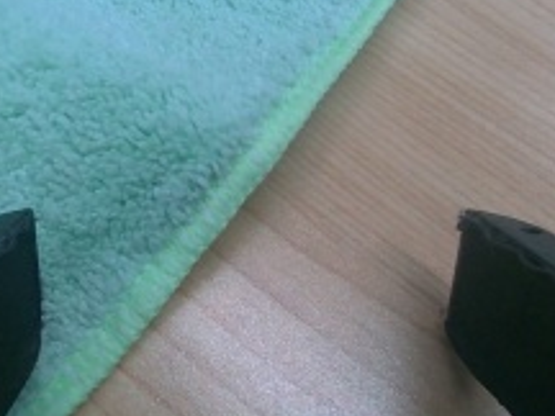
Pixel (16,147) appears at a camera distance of 10 centimeters.
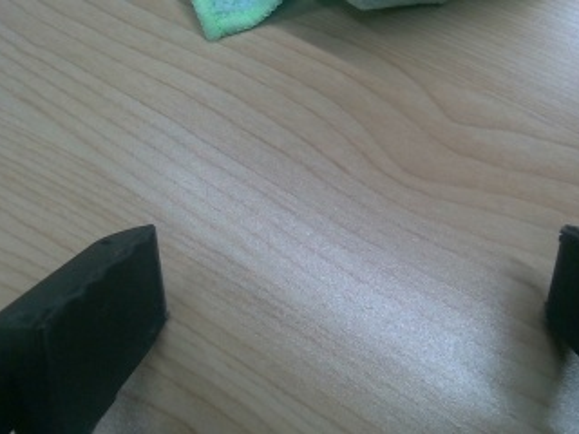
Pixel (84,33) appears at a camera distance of 15 centimeters.
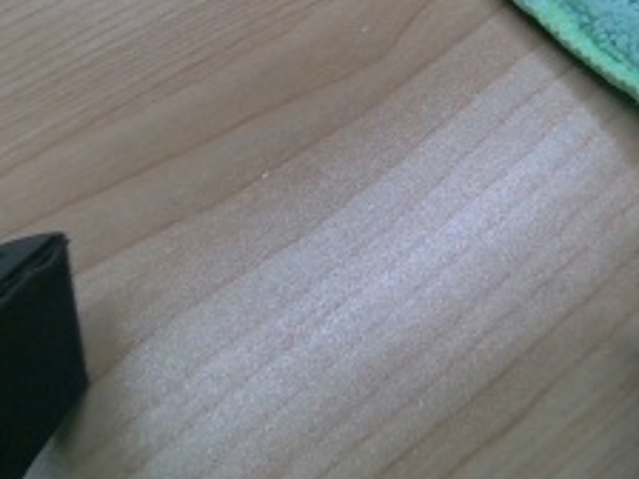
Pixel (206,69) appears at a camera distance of 12 centimeters.
